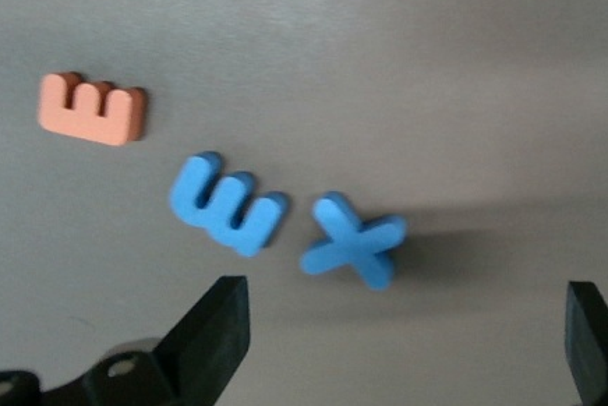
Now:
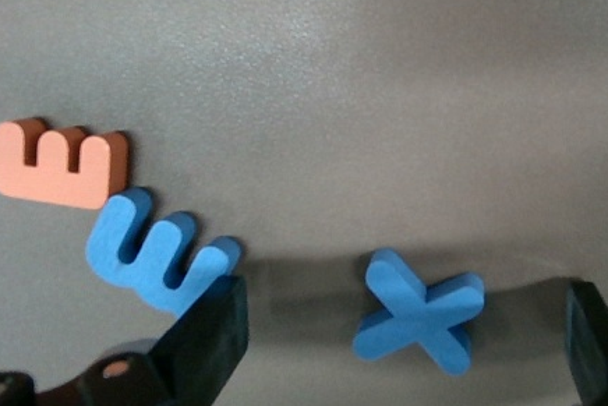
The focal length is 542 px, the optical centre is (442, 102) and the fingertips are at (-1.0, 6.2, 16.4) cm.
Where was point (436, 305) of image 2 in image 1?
[366, 236]
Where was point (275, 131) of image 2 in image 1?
[256, 95]
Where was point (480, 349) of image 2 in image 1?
[399, 273]
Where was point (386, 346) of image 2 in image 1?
[326, 264]
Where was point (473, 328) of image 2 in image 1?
[395, 255]
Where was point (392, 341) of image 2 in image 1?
[331, 260]
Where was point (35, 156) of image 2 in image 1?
[72, 102]
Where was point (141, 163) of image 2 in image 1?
[151, 112]
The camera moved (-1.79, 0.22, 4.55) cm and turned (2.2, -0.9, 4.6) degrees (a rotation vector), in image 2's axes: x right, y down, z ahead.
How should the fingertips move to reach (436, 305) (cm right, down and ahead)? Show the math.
Same point in image 1: (366, 236)
Lens distortion: small
Corrected for the turn = (366, 236) rotated by (-2.2, 0.9, -4.6) degrees = (386, 263)
Shift in x = 386 − 436 = -50 px
Pixels from centre = 386 − 442 = -56 px
Depth = (focal length × move right − pixels from centre × move ahead) / shift = (542 × (-1.79) − (-56) × 4.55) / (-50) = (-970.18 − (-254.8)) / (-50) = -715.38 / (-50) = 14.3 cm
Right of the camera = (x − centre x) × depth / focal length = (436 − 442) × 14.3 / 542 = -0.2 cm
Down from the camera = (y − centre y) × depth / focal length = (305 − 102) × 14.3 / 542 = 5.4 cm
Offset = (right, down, depth) − fingertips = (-0.2, 5.4, 14.3) − (-1.0, 6.2, 16.4) = (0.8, -0.8, -2.1) cm
Between the fingers? yes
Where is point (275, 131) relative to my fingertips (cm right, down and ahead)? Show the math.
Same point in image 1: (256, 95)
Lens distortion: small
Corrected for the turn = (256, 95) rotated by (-2.2, 0.9, -4.6) degrees = (266, 130)
Shift in x = 266 − 275 = -9 px, too small to triangulate
Estimated depth ≈ 14.5 cm
Right of the camera = (x − centre x) × depth / focal length = (275 − 442) × 14.5 / 542 = -4.5 cm
Down from the camera = (y − centre y) × depth / focal length = (131 − 102) × 14.5 / 542 = 0.8 cm
Offset = (right, down, depth) − fingertips = (-4.5, 0.8, 14.5) − (-1.0, 6.2, 16.4) = (-3.5, -5.4, -1.9) cm
Between the fingers? no
